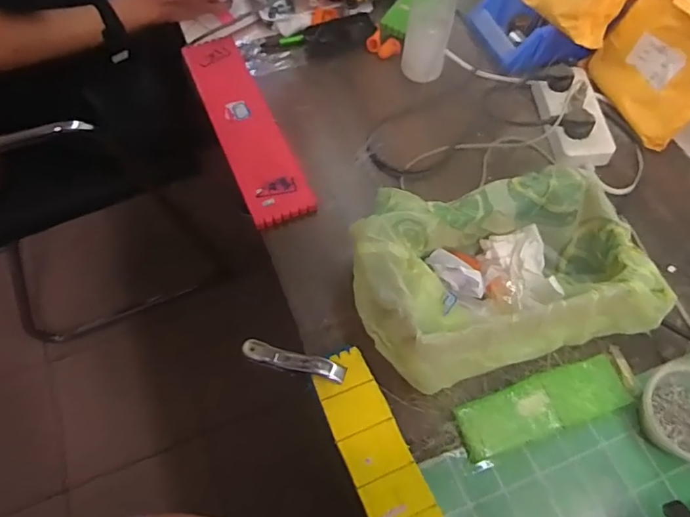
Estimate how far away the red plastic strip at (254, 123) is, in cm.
72.1
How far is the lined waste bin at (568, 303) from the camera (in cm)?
56.4
